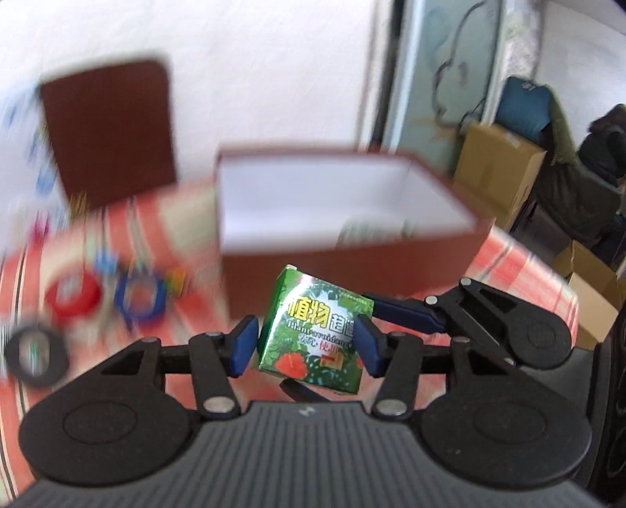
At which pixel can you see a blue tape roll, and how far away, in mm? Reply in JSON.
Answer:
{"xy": [139, 298], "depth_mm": 262}

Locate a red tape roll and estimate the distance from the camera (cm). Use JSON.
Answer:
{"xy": [72, 298], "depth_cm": 22.0}

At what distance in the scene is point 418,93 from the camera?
0.780m

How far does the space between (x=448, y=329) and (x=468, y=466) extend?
4.82 inches

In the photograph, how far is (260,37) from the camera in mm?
431

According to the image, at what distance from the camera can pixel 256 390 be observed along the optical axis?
22.5 centimetres

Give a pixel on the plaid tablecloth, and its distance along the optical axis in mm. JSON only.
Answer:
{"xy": [187, 219], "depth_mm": 385}

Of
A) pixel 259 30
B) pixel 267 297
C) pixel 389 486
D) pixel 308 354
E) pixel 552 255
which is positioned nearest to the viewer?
pixel 389 486

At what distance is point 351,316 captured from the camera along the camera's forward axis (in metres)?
0.149

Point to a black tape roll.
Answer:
(33, 352)

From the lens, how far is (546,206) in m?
1.169

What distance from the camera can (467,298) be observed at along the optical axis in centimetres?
15.7

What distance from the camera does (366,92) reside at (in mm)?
670

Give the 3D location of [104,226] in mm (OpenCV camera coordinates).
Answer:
(-294, -41, 356)

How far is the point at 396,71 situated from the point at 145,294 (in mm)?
812

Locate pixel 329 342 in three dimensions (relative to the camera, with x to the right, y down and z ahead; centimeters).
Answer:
(1.2, 4.4, 14.1)

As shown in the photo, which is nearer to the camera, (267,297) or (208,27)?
(267,297)

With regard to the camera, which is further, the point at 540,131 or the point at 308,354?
the point at 540,131

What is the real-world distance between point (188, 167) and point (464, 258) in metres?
0.478

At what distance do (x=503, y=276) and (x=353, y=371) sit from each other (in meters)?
0.353

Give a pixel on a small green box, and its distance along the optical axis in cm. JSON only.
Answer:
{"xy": [313, 331], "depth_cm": 14.0}

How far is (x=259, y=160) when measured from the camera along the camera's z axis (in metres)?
0.359
